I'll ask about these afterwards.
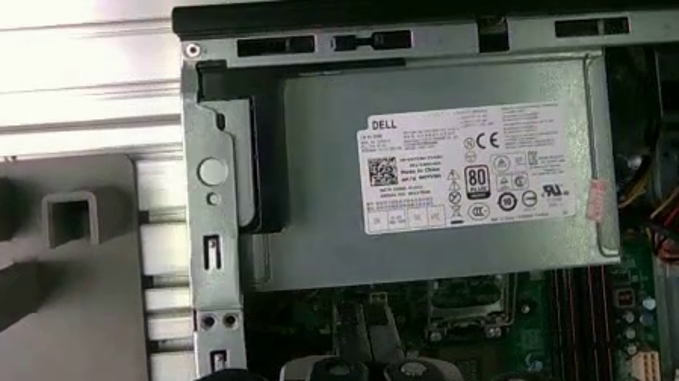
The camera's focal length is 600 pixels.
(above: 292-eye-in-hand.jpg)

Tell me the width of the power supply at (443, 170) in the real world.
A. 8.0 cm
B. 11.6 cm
A. 8.0 cm
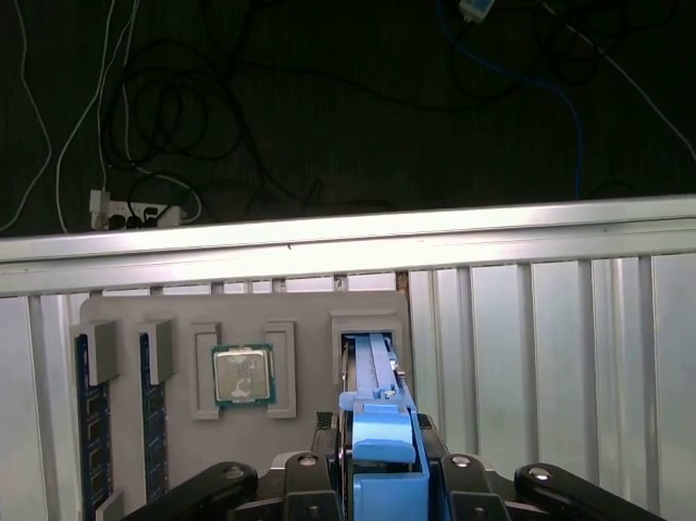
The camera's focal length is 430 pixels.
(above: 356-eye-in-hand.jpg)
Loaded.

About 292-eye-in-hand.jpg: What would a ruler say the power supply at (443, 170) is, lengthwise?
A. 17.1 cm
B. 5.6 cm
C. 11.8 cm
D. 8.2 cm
C. 11.8 cm
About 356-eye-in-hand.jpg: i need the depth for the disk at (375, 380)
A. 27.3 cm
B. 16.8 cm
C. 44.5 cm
B. 16.8 cm
